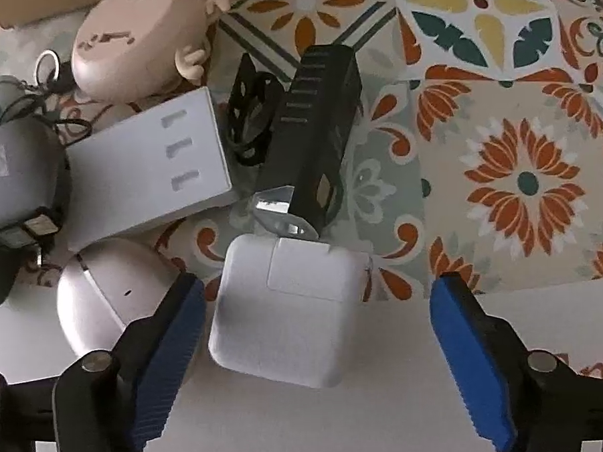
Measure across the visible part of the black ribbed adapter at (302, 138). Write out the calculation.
Actual size ≈ 2.8 cm
Opposite edges: (269, 132), (346, 147)
Size in the image = sqrt((346 - 269)^2 + (147 - 132)^2) = 78 px
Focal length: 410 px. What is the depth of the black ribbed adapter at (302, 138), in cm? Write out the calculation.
Depth = focal length * actual size / size in the image = 410 * 2.8 / 78 = 14.7 cm
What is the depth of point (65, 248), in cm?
16.1
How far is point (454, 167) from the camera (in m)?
0.159
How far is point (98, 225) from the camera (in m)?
0.145
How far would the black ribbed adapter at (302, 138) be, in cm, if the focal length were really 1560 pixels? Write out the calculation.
Depth = focal length * actual size / size in the image = 1560 * 2.8 / 78 = 56.0 cm
